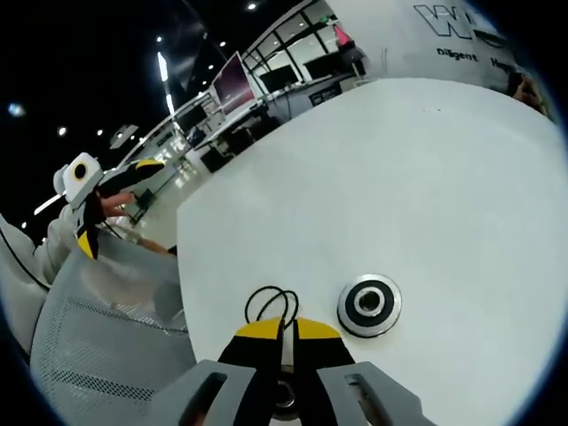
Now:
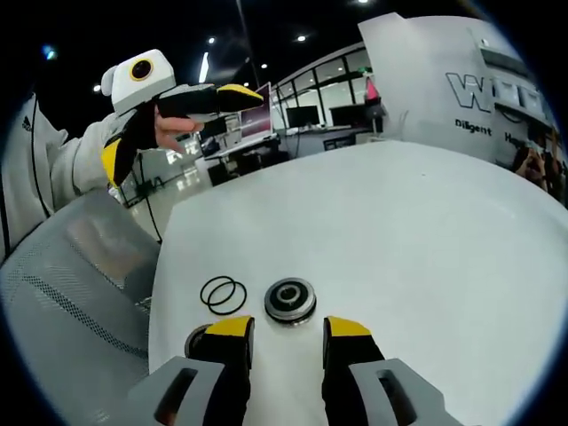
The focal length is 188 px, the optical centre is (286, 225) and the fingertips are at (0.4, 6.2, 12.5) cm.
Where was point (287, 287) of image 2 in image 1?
[366, 290]
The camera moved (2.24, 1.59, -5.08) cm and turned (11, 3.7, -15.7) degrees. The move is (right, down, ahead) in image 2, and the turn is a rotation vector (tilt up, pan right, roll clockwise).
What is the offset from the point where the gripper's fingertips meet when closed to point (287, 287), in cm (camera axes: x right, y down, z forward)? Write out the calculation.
Same point in image 1: (366, 290)
Lens distortion: large, but it mostly cancels out here
Corrected for the turn = (366, 290) rotated by (-11, -3.7, 15.7) degrees = (332, 351)
Shift in y = 351 − 287 = 64 px
Pixels from centre = 351 − 225 = 126 px
Depth = (focal length × move down − pixels from centre × move ahead) / shift = (188 × 1.59 − 126 × (-5.08)) / 64 = (298.92 − (-640.08)) / 64 = 939 / 64 = 14.7 cm
Right of the camera ≈ 0.1 cm
Down from the camera ≈ 5.0 cm
From the fingertips = (right, down, depth) − fingertips = (0.1, 5.0, 14.7) − (0.4, 6.2, 12.5) = (-0.3, -1.2, 2.2) cm
Would closing now pinch that exact spot? no
